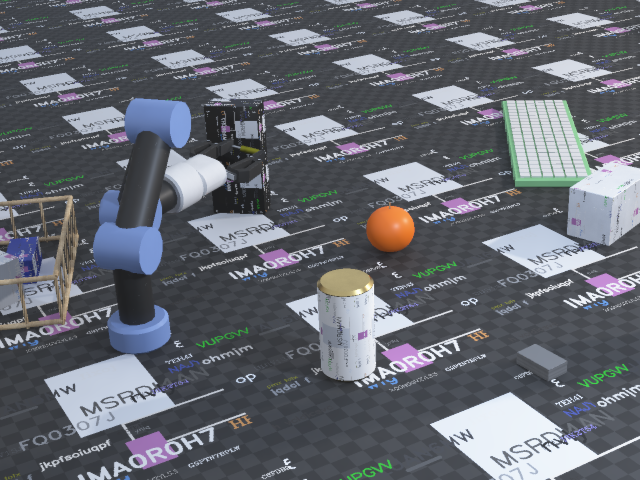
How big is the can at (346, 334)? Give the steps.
True size ≈ 13.2 cm
Endpoints: (344, 269), (348, 381)
Size in the image = √((348 - 344)² + (381 - 269)²) = 112 px
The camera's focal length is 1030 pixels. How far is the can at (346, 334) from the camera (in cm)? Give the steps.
Distance = focal length × true size / size in the image = 1030 × 13.2 / 112 = 121.4 cm
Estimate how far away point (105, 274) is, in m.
1.52
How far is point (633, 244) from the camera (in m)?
1.53
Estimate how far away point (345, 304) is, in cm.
117.8
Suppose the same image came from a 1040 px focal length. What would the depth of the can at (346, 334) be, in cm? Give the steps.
Distance = focal length × true size / size in the image = 1040 × 13.2 / 112 = 122.6 cm
